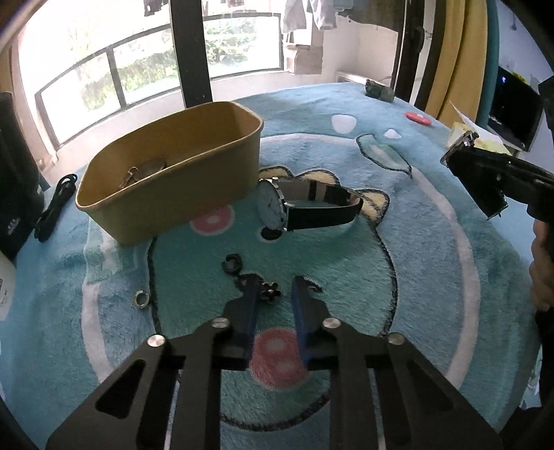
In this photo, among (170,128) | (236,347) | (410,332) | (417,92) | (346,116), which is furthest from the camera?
(417,92)

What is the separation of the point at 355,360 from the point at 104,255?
18.8 cm

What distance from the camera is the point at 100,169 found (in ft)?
0.501

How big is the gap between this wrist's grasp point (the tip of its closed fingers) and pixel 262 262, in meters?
0.015

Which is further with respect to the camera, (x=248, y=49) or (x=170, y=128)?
(x=248, y=49)

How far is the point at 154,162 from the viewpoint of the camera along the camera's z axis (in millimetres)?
192

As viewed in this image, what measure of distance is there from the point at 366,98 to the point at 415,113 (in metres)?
0.103

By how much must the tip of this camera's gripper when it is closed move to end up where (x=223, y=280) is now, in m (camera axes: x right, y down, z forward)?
(-0.031, -0.002, -0.003)

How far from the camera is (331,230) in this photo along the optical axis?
0.147 m

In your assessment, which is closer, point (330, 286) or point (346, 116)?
point (330, 286)

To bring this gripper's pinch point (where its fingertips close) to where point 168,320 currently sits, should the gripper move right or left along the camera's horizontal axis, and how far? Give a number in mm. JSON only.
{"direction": "left", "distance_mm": 64}

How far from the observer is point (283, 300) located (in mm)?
118

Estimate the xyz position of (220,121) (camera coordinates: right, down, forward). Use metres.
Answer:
(-0.057, -0.111, 0.201)

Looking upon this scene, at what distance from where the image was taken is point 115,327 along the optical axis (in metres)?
0.101

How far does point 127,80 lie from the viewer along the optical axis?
41.16 inches

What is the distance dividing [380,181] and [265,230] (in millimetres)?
118

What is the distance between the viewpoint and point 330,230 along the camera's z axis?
0.482 feet

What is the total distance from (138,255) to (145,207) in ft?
0.134

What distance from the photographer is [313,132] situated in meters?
0.238

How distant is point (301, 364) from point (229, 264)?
0.075 m

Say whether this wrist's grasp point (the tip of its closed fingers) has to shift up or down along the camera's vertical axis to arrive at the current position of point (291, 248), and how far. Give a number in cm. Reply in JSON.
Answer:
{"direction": "up", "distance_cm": 2.0}

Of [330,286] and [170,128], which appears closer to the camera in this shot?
[330,286]

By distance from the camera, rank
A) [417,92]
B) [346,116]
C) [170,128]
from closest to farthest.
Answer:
[170,128], [346,116], [417,92]

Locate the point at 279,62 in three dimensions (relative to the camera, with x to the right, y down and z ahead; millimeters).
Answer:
(54, -1514, 1543)

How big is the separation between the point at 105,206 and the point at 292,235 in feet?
0.422

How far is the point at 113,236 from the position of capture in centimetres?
13.5

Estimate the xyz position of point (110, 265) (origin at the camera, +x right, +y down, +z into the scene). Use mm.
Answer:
(-130, 31, 131)
